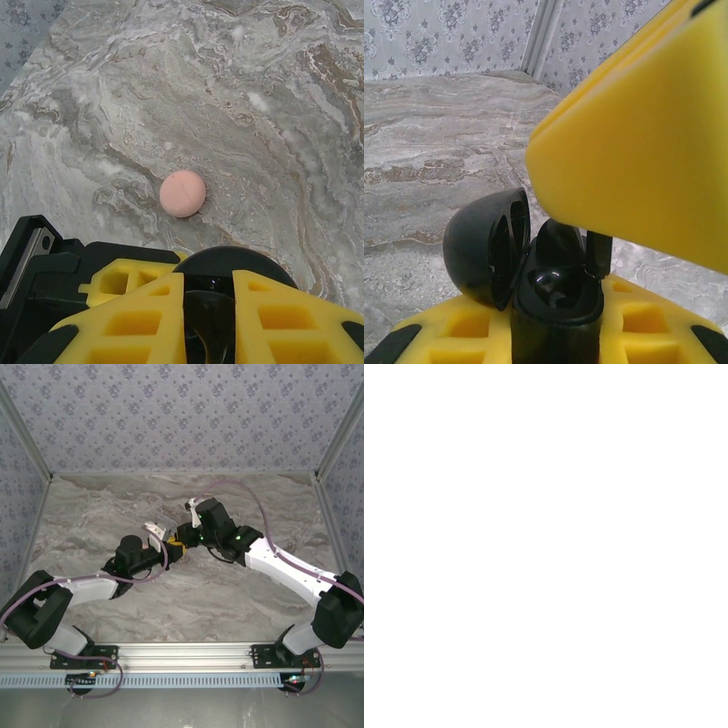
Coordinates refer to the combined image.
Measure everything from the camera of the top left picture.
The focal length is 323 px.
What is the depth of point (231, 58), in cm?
39.6
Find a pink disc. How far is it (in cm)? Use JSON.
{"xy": [183, 193], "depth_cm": 32.4}
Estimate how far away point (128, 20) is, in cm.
49.9
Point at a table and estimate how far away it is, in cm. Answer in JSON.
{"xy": [311, 92], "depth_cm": 33.9}
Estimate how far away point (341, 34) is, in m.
0.354
